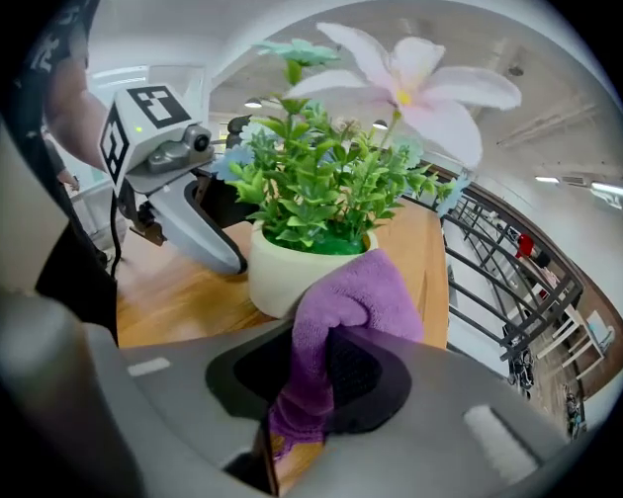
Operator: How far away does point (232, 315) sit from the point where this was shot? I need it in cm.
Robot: 12.7
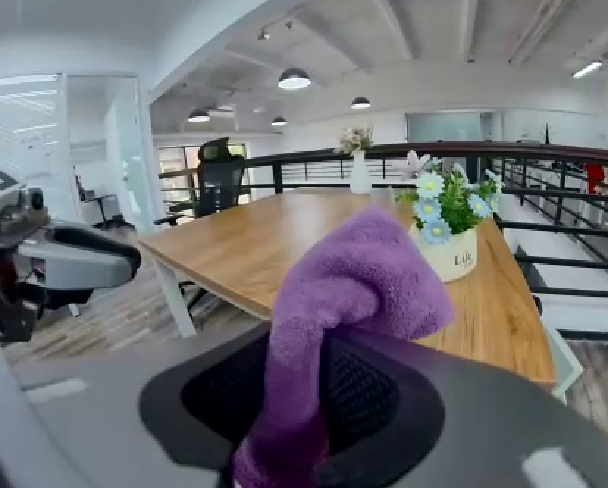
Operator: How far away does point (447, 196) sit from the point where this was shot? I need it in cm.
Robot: 27.8
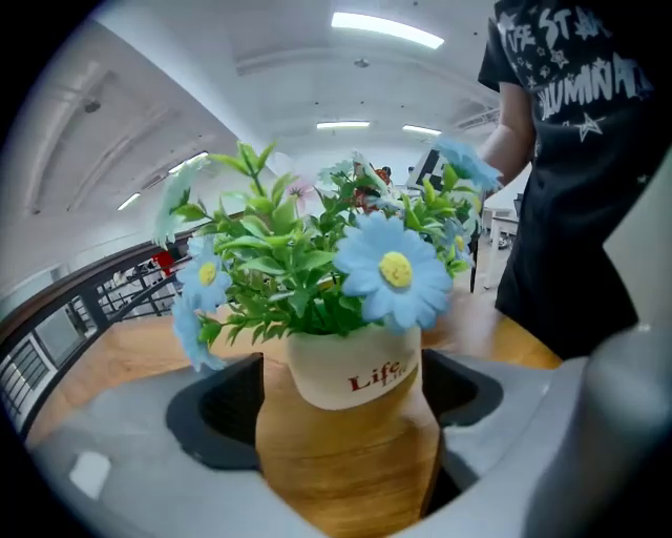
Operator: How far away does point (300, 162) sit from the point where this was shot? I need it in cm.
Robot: 383.5
